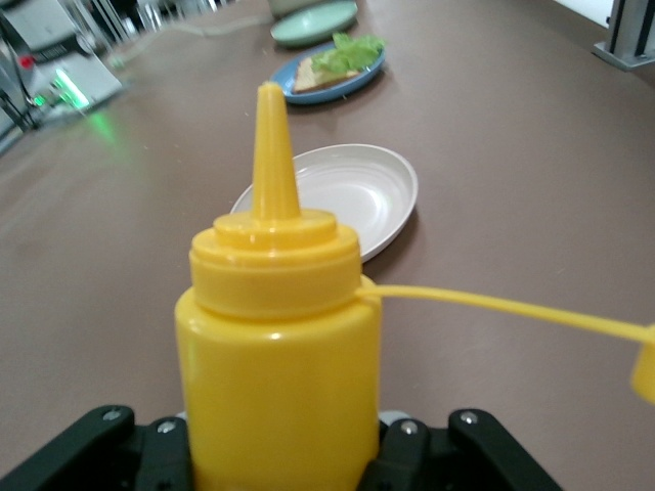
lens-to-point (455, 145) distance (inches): 17.3
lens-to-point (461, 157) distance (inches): 16.7
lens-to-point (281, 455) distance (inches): 3.4
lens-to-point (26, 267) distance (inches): 20.4
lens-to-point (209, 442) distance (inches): 3.5
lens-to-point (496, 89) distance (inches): 19.6
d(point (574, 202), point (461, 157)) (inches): 4.9
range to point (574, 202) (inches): 13.2
